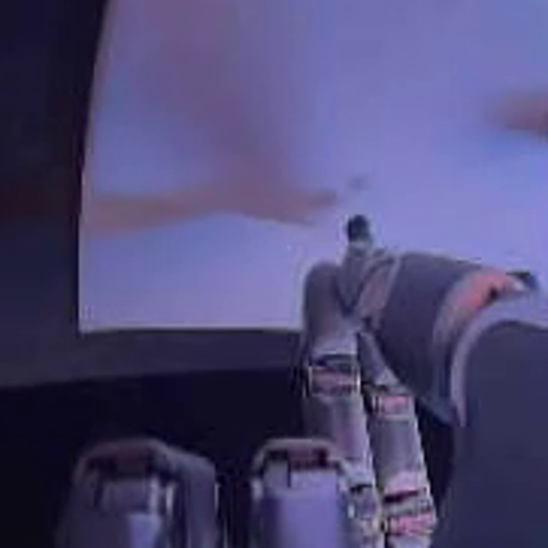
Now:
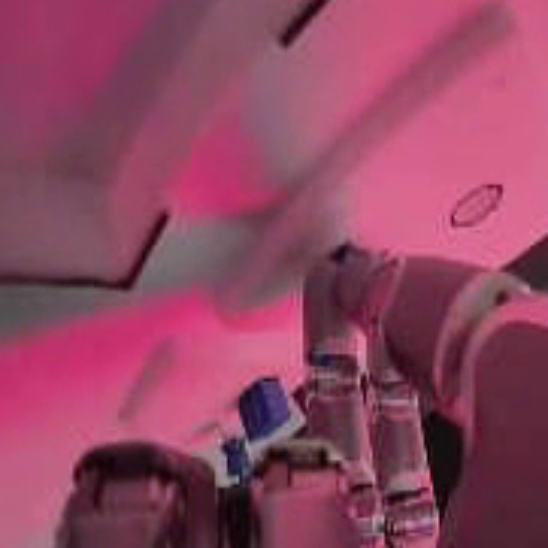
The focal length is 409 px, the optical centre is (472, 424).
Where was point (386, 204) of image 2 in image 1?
out of view
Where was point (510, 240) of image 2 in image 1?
out of view
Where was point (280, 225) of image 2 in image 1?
out of view
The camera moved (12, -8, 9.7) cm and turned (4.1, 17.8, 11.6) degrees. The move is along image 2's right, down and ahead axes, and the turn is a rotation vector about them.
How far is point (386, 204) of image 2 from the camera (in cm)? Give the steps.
In image 1: out of view, so can't triangulate
Depth by eye ≈ 11.7 cm
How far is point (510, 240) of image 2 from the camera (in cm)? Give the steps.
In image 1: out of view, so can't triangulate
Depth by eye ≈ 20.4 cm
